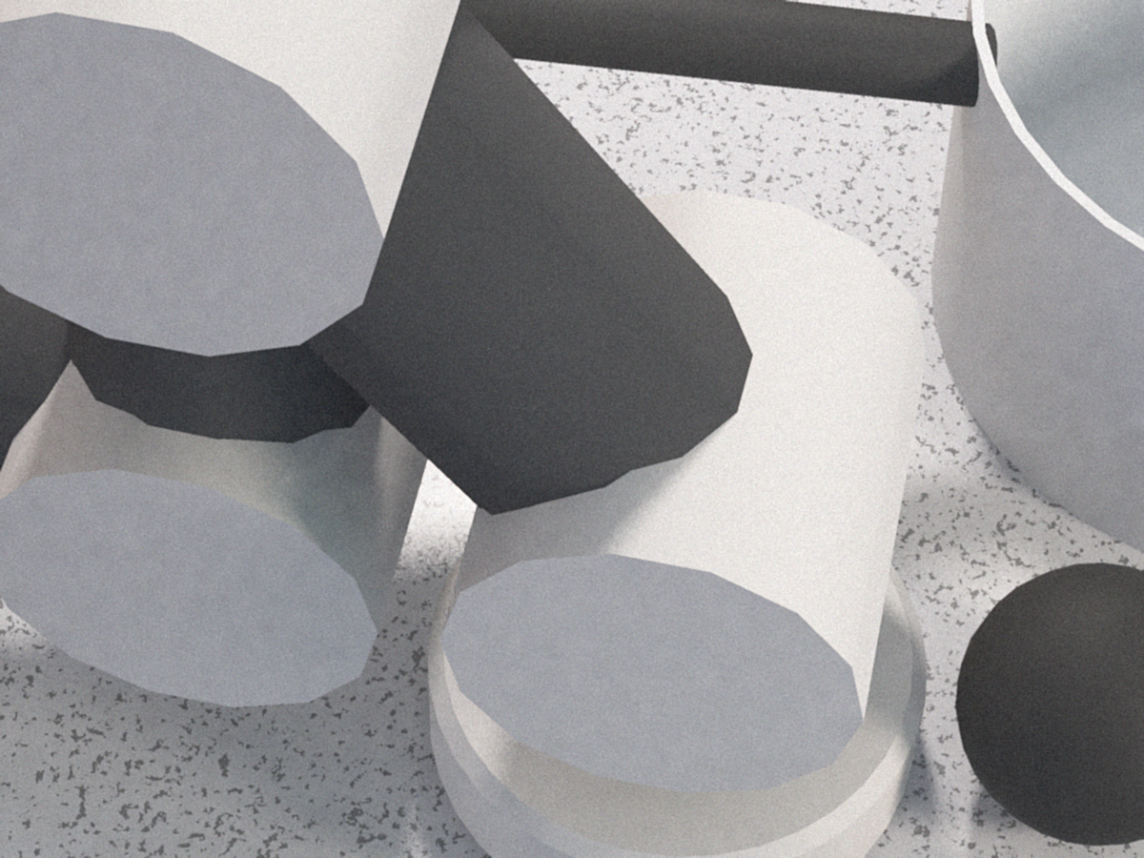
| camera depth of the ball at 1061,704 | 0.71 metres |
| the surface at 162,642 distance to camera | 0.72 metres |
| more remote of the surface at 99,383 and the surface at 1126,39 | the surface at 1126,39 |
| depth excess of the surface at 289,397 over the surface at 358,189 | 0.10 metres |
